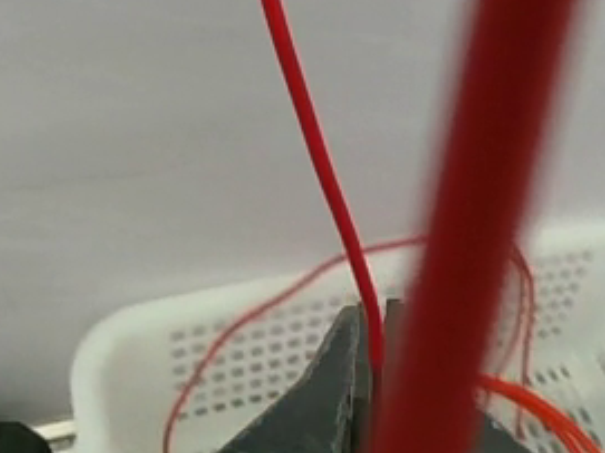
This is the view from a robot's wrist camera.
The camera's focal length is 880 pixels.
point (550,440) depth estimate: 53 centimetres
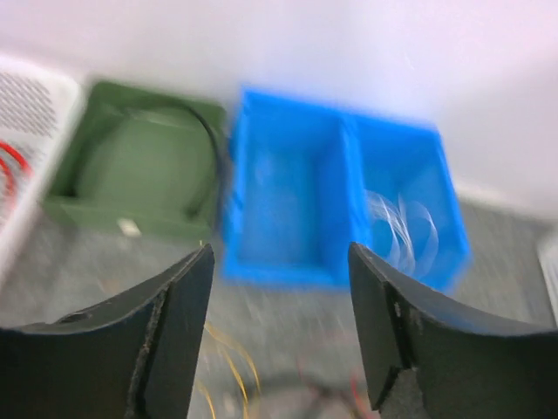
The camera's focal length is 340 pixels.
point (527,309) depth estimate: 55 centimetres
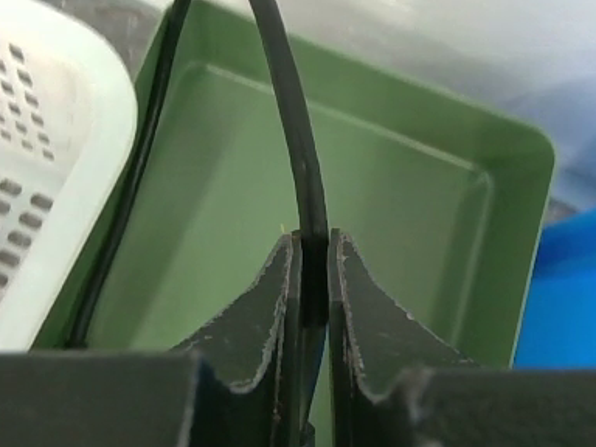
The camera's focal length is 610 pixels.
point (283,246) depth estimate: 13 centimetres
